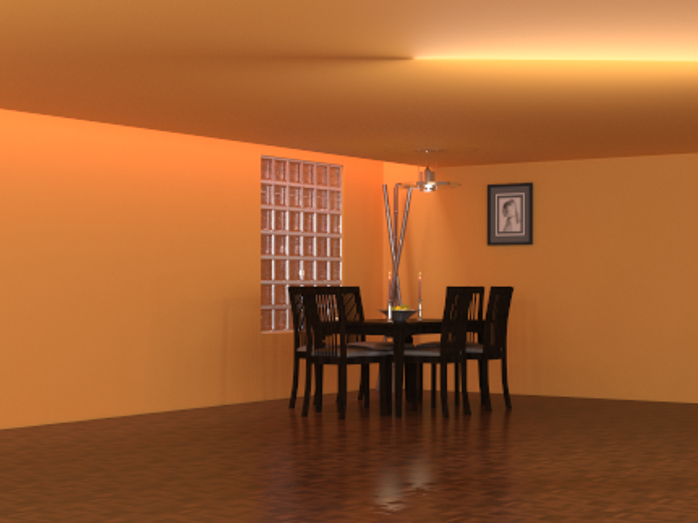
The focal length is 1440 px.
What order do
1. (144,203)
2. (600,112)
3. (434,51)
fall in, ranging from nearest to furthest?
1. (434,51)
2. (600,112)
3. (144,203)

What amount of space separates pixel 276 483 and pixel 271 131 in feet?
10.5

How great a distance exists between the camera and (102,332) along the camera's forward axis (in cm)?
857

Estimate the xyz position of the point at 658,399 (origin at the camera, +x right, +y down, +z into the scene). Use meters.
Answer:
(2.14, 0.96, 10.23)

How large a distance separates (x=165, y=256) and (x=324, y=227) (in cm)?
191

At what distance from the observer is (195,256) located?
9.36 metres

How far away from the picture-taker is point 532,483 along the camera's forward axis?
5.91 m

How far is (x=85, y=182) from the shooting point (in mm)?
8452

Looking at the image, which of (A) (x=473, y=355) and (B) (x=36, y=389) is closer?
(B) (x=36, y=389)

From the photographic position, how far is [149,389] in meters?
8.95

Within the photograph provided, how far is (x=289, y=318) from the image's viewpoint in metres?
10.3

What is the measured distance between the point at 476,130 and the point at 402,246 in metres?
2.88

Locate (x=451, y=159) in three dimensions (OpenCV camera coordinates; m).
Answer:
(0.73, -0.73, 10.48)

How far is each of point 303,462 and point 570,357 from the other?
4449mm

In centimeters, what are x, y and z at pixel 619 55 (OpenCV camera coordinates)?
(106, -81, 584)

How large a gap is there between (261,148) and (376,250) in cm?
170

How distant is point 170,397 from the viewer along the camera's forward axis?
359 inches

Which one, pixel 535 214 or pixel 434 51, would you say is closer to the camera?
pixel 434 51

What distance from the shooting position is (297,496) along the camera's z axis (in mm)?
5455

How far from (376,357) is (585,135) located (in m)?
1.84

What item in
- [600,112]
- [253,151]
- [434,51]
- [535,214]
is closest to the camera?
[434,51]

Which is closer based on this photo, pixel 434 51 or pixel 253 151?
pixel 434 51

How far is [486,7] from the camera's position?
15.7 ft
